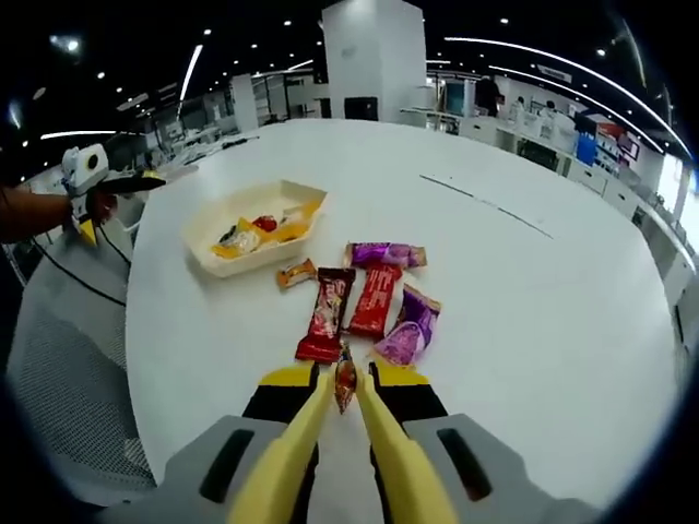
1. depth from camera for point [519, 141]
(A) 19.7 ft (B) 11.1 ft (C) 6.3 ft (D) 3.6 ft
C
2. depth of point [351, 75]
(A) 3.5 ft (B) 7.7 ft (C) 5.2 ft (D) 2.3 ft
B
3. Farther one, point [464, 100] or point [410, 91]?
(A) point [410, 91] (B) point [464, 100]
A
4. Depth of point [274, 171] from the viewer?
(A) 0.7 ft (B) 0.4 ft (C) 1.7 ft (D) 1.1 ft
C
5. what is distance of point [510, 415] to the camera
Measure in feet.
0.4 ft
